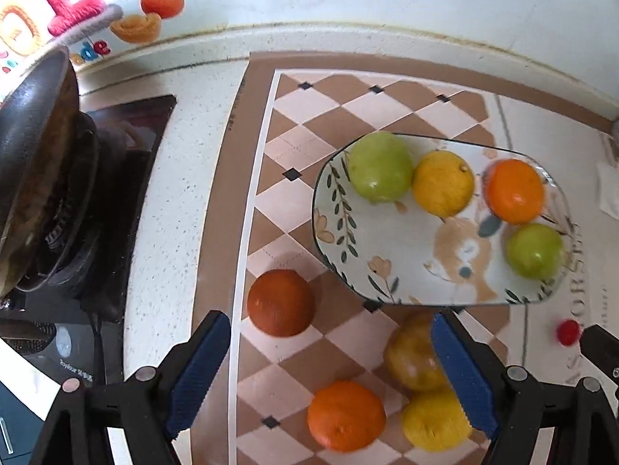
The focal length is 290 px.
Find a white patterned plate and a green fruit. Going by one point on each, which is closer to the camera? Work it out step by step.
White patterned plate: pixel (394, 251), depth ≈ 25.7 cm
Green fruit: pixel (381, 167), depth ≈ 22.6 cm
Comparison: 22.6 < 25.7
Closer to the camera: green fruit
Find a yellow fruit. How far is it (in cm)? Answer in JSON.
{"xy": [444, 182], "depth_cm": 22.2}
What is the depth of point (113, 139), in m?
0.302
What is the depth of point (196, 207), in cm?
27.9
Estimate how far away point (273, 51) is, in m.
0.323
